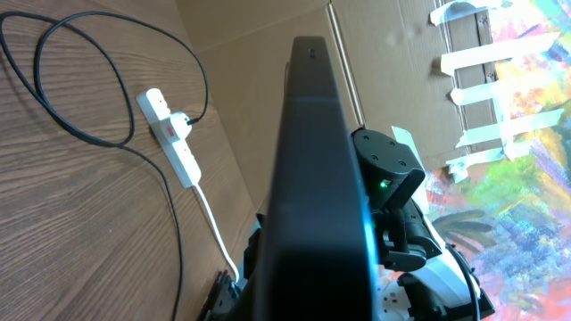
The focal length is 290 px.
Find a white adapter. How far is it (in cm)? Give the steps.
Location: (171, 127)
Edges: (152, 89), (199, 179)
Span in pixels = sqrt((199 - 152)^2 + (179 - 89)^2) = 102 px
Real span: about 20.4 cm
Depth = focal length * real span / span in pixels = 290 * 20.4 / 102 = 58.0 cm
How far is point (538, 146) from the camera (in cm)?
89.5
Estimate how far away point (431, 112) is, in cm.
89.4
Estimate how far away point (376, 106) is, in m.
0.90
